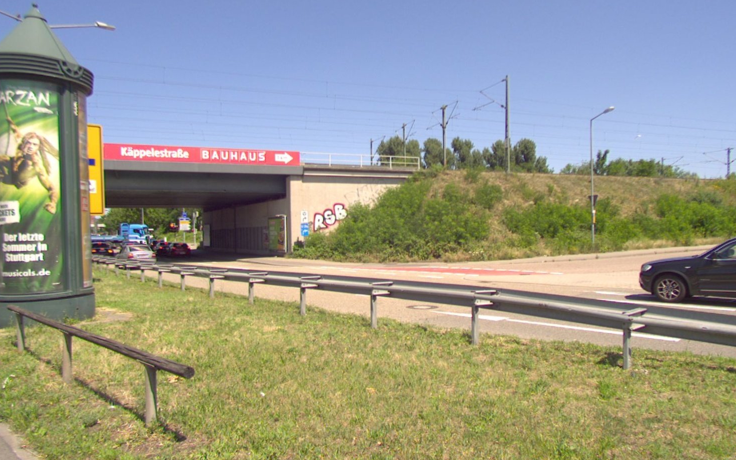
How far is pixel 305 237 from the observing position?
3671 centimetres

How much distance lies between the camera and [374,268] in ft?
95.9

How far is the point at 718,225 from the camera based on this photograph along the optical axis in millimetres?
40176

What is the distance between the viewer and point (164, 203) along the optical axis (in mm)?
46922

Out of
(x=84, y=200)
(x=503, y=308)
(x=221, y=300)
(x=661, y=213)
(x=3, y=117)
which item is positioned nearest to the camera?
(x=503, y=308)

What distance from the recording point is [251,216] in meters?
45.8

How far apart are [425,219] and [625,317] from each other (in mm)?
28291

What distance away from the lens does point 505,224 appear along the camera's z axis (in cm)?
3495

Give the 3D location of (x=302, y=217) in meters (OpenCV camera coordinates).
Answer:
(-4.80, -0.90, 36.46)

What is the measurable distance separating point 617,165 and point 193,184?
51701mm

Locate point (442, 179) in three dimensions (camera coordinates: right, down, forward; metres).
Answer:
(6.03, -3.94, 40.01)

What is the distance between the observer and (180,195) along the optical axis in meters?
37.3

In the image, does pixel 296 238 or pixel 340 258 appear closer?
pixel 340 258

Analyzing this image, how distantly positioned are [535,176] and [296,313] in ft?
131

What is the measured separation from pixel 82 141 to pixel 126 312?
320 cm

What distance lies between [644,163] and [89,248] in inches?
2730

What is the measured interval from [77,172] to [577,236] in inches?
1207

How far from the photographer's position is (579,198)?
141 ft

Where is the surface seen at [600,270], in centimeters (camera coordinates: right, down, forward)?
(1088, 184, 2324)

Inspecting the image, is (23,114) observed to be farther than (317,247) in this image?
No

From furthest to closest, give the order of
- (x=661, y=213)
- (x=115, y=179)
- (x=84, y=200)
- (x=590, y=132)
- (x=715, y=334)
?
(x=661, y=213) → (x=115, y=179) → (x=590, y=132) → (x=84, y=200) → (x=715, y=334)

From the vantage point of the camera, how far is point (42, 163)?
8288mm

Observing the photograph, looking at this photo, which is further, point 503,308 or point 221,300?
point 221,300
